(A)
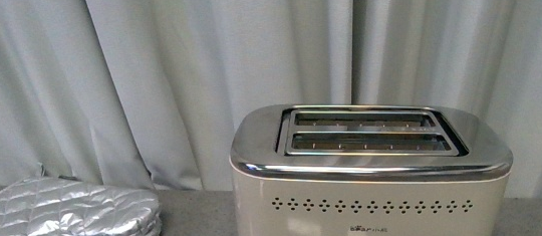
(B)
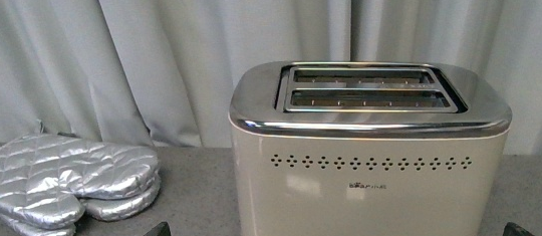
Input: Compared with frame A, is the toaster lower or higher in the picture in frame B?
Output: higher
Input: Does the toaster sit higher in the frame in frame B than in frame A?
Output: yes
